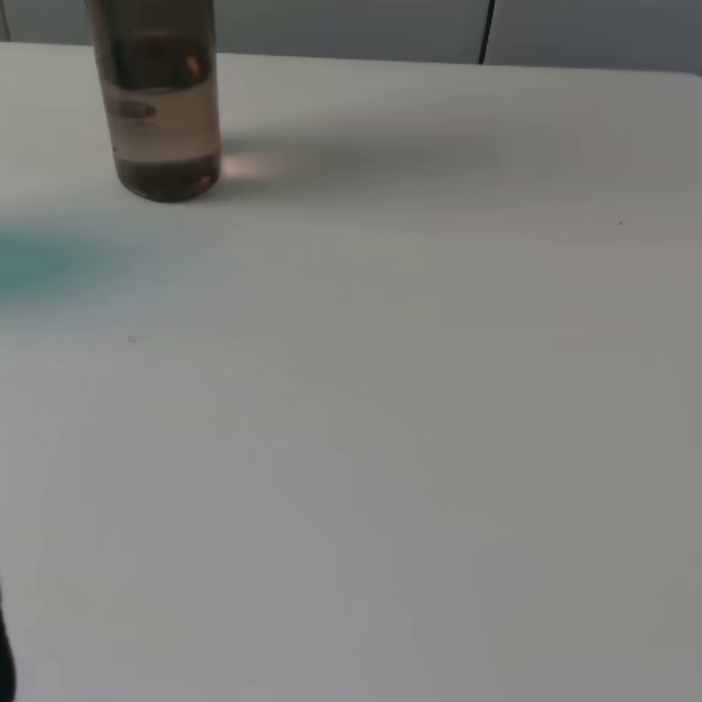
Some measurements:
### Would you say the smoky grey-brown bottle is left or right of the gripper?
left

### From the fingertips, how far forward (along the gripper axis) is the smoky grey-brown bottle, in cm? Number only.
42.0

